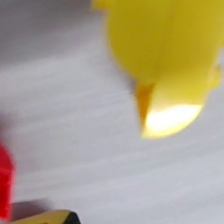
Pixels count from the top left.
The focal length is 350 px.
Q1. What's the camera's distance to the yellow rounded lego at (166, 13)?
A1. 4 inches

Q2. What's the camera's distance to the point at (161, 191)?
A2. 7 inches

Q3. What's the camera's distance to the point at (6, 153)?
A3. 6 inches

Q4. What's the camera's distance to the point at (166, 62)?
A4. 4 inches

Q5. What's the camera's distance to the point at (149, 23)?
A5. 4 inches

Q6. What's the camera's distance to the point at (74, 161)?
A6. 6 inches

